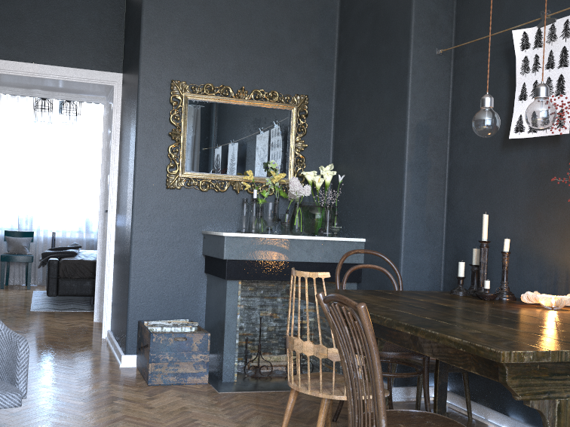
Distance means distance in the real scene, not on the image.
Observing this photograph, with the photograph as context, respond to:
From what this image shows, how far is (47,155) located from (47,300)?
2653 mm

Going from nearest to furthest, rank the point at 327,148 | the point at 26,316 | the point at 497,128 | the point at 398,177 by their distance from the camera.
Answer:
the point at 497,128 < the point at 398,177 < the point at 327,148 < the point at 26,316

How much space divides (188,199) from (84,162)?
571cm

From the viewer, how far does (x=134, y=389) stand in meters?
3.97

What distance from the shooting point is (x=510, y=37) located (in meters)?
3.73

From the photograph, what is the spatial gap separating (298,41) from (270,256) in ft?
5.71

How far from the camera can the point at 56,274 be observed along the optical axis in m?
7.17

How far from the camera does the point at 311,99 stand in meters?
5.10

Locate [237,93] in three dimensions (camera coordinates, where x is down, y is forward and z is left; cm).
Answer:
(-87, 486, 34)

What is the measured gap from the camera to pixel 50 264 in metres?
7.14

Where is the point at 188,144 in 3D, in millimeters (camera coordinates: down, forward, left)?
(-494, 4749, 686)

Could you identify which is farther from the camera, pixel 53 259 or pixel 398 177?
pixel 53 259

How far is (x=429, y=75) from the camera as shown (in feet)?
13.7

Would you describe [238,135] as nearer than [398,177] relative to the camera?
No

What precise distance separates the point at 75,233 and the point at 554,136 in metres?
7.94

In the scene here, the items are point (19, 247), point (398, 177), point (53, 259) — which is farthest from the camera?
point (19, 247)

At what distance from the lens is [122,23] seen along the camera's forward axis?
5730mm

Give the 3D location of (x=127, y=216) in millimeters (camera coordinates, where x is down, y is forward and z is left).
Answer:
(22, 4902, 1169)

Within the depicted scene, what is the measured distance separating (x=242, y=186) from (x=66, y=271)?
10.9ft

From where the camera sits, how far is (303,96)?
5.05 meters

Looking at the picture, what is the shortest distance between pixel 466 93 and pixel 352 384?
2.46m

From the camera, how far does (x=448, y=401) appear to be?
4.03m
